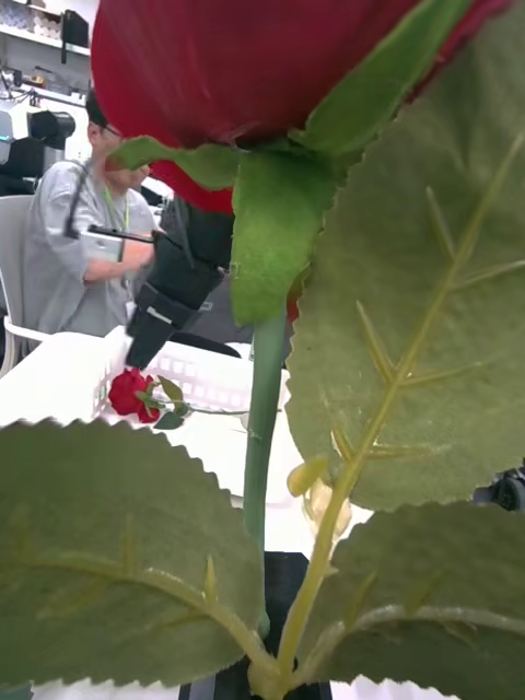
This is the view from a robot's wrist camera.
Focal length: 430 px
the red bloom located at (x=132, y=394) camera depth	0.747 m.
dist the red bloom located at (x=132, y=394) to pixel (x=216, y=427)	0.163 m.
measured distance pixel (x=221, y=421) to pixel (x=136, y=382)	0.177 m.
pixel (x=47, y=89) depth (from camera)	2.772 m.
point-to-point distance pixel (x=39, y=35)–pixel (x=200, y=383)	3.040 m.
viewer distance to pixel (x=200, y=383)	0.849 m.
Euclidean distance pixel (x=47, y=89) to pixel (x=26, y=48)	0.233 m.
